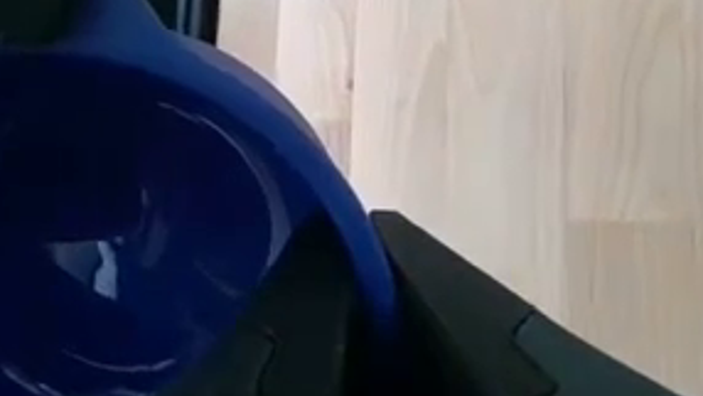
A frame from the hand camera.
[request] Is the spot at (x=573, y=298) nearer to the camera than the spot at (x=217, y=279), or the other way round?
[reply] the spot at (x=217, y=279)
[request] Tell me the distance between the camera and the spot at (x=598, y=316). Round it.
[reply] 0.26 m
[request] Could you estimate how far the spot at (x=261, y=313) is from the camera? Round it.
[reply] 0.07 m
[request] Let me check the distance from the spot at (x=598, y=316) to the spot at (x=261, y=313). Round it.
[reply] 0.21 m
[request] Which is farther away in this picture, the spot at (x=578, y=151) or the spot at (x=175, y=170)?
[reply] the spot at (x=578, y=151)
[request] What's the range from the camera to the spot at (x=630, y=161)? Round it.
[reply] 0.26 m
